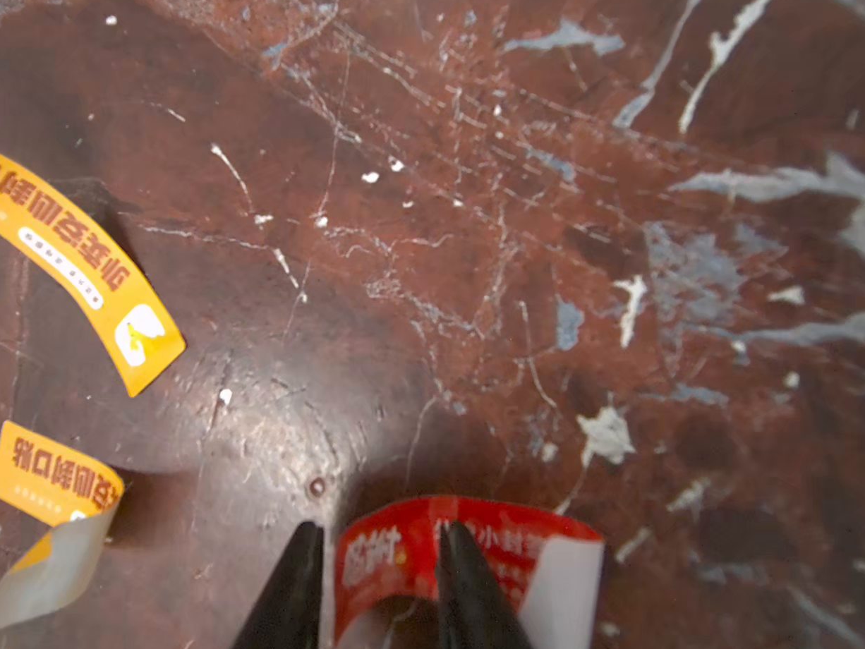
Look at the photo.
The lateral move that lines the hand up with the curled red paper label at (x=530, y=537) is 1.1 inches to the right.
